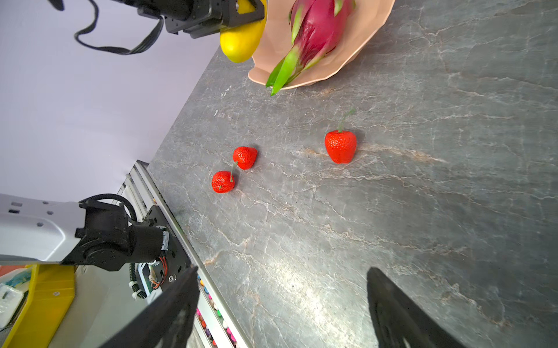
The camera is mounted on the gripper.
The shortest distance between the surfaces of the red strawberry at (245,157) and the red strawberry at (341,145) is 13.1 centimeters.
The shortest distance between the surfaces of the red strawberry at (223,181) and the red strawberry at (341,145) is 16.6 centimeters.
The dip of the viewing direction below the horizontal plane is 53 deg.
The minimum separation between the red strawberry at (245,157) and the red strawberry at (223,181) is 2.1 centimeters.
